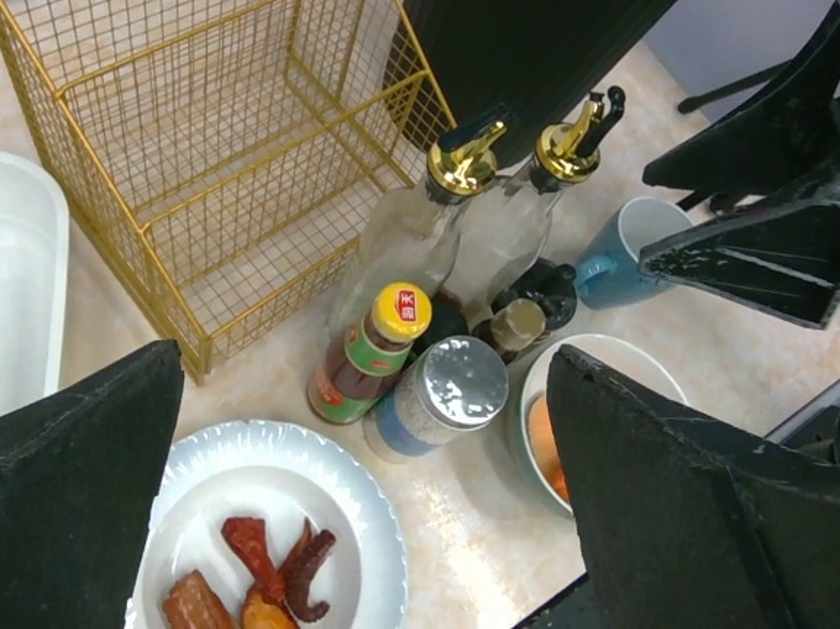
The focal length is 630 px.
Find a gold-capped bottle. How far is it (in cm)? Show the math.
Pixel: (409, 238)
Edges: (379, 202), (458, 239)
Size in pixels = √((458 - 379)² + (239 - 202)²) = 87 px
True size ≈ 5.3 cm
Distance from the camera = focal length · true size / size in pixels = 630 · 5.3 / 87 = 38.4 cm
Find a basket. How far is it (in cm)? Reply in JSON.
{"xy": [233, 88], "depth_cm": 63.2}
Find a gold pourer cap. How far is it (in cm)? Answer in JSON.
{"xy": [462, 168], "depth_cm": 31.3}
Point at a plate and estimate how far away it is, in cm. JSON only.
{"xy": [263, 469], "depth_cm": 45.5}
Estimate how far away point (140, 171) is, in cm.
56.7
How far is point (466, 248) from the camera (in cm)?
41.9
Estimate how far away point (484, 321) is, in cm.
45.2
